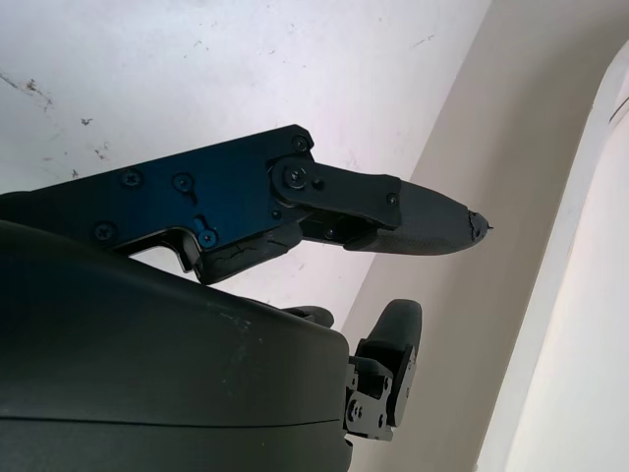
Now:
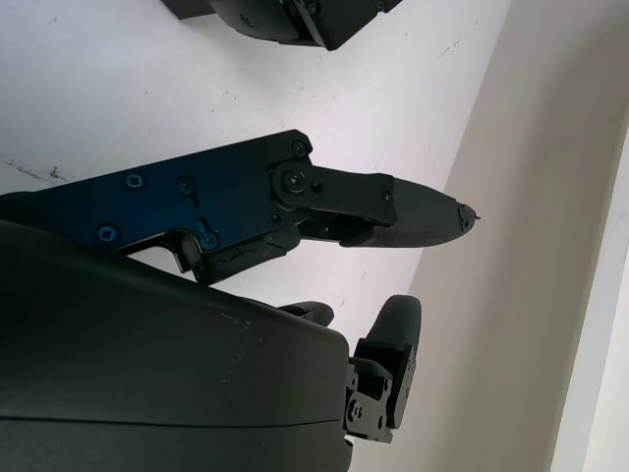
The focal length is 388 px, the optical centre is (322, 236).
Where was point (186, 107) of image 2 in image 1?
[161, 50]
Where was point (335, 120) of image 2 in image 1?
[307, 91]
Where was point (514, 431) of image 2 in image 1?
[459, 408]
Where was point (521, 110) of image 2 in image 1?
[491, 112]
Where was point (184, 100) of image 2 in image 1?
[160, 44]
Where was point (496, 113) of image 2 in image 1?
[469, 113]
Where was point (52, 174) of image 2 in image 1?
[28, 87]
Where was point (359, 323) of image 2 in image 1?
[319, 292]
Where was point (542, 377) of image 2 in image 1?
[489, 359]
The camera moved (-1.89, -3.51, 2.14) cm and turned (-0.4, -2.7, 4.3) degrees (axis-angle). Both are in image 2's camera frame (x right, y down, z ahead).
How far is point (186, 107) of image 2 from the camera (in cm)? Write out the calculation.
Match in image 1: (161, 50)
Lens distortion: small
Without the rotation = (161, 50) rotated by (0.4, 2.7, -4.3) degrees = (168, 62)
Disparity in y = 62 - 107 = -45 px
Pixels from centre = 62 - 236 = -174 px
Depth = (focal length * move down - pixels from centre * move ahead) / disparity = (388 * (-3.51) - (-174) * 2.14) / (-45) = (-1361.88 - (-372.36)) / (-45) = -989.52 / (-45) = 22.0 cm
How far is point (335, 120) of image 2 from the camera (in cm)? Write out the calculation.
Match in image 1: (307, 91)
Lens distortion: small
Without the rotation = (307, 91) rotated by (0.4, 2.7, -4.3) degrees = (314, 89)
Disparity in y = 89 - 120 = -31 px
Pixels from centre = 89 - 236 = -147 px
Depth = (focal length * move down - pixels from centre * move ahead) / disparity = (388 * (-3.51) - (-147) * 2.14) / (-31) = (-1361.88 - (-314.58)) / (-31) = -1047.3 / (-31) = 33.8 cm
